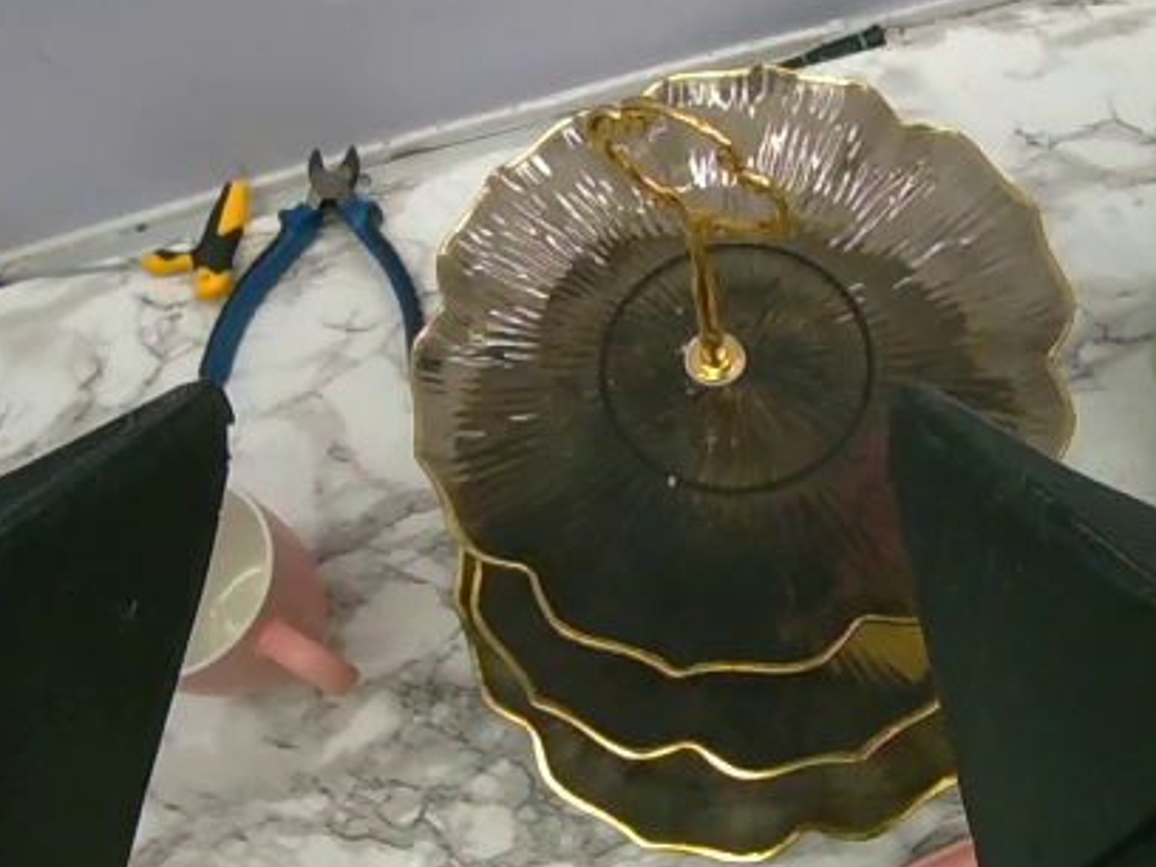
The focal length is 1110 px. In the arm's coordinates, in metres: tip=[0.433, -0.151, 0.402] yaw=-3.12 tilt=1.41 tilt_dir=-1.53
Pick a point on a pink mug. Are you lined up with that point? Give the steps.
Pink mug: at (264, 607)
Where the gripper would land if lowered straight down: (634, 634)
Error right in the image ≈ -0.155 m
Error up in the image ≈ 0.046 m
Image right, in the arm's axes = (cos(yaw), sin(yaw)) = (cos(-3.12), sin(-3.12)) = (-1.000, -0.022)
Image up, in the arm's axes = (-sin(yaw), cos(yaw)) = (0.022, -1.000)
Move = error right * image right + error up * image up = -0.155 * (-1.000, -0.022) + 0.046 * (0.022, -1.000) = (0.156, -0.043) m
Target = tip + move = (0.433, -0.151) + (0.156, -0.043) = (0.589, -0.194) m
Length of the move = sqrt(0.156^2 + (-0.043)^2) = 0.162 m
Lined up (within 0.02 m)? 0.162 >= 0.02, so no
